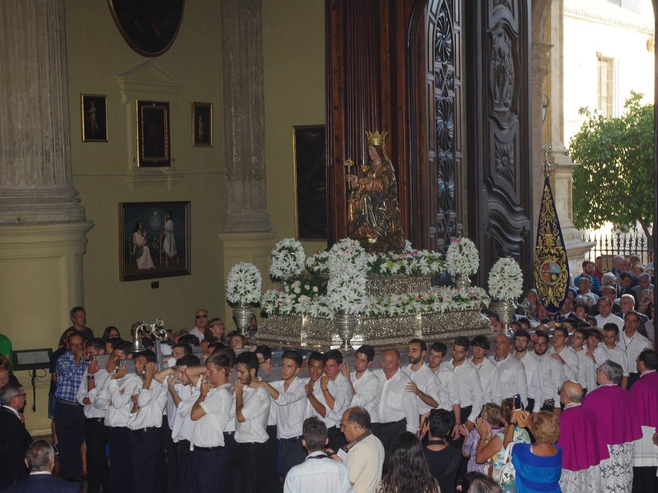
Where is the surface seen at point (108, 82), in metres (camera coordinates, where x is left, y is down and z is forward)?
(3.52, -2.62, 14.35)

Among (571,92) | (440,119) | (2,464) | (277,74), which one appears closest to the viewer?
(2,464)

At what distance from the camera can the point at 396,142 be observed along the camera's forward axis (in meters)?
12.9

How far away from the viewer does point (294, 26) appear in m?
16.1

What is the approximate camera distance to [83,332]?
11.3m

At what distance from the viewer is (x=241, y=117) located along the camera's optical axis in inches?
632

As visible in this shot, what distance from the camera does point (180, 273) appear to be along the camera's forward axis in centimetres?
1549

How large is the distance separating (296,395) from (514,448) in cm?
260

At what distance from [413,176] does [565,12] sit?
2262cm

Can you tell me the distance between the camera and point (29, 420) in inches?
472

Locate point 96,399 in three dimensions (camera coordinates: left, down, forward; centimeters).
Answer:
(224, 147, 865)

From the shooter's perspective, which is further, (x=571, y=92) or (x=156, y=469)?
(x=571, y=92)

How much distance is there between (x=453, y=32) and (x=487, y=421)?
917 cm

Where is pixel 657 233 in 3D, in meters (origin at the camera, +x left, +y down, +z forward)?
(-3.75, -0.15, 10.19)

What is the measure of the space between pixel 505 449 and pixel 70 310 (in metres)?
7.77

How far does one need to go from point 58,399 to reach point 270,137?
7820 mm

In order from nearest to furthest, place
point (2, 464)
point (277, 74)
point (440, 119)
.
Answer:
1. point (2, 464)
2. point (440, 119)
3. point (277, 74)

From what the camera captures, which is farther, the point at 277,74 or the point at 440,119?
the point at 277,74

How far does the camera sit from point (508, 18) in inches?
622

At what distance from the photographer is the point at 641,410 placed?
8.30 m

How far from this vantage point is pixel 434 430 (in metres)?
6.22

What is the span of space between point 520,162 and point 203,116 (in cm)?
572

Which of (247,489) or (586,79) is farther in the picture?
(586,79)
